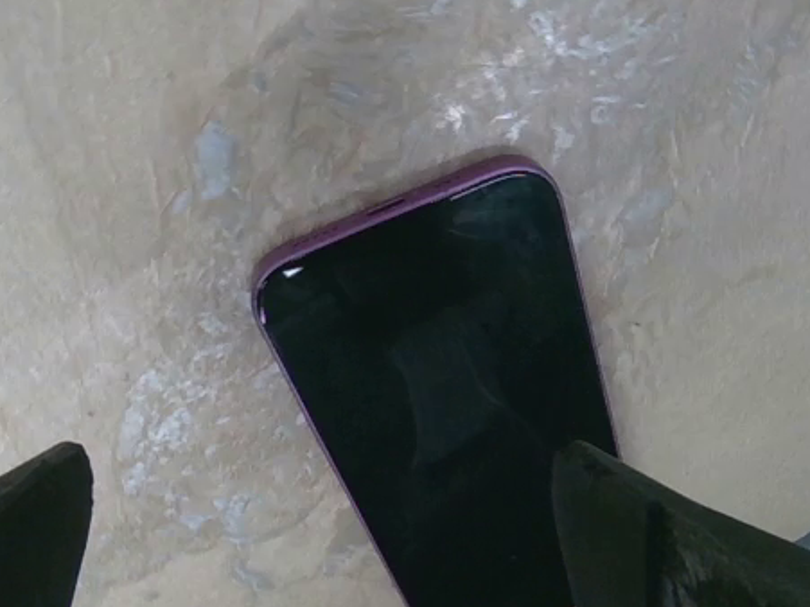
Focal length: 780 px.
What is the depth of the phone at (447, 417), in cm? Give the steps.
Physical size ≈ 6.9 cm
Opposite edges: (333, 465), (593, 356)
Size in the image = √((593 - 333)² + (465 - 356)²) = 282 px
Depth = focal length · physical size / size in the image = 780 · 6.9 / 282 = 19.1 cm
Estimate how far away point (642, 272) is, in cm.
18.7
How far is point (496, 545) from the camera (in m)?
0.223
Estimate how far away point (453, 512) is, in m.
0.214
